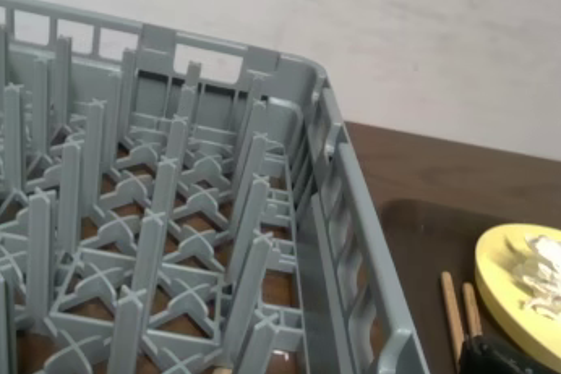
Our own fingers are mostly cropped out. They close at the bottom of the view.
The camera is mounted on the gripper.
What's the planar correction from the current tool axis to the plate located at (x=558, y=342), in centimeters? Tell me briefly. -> Move the gripper 23 centimetres right and 18 centimetres down.
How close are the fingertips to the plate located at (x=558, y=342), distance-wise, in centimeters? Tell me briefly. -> Approximately 36 centimetres.
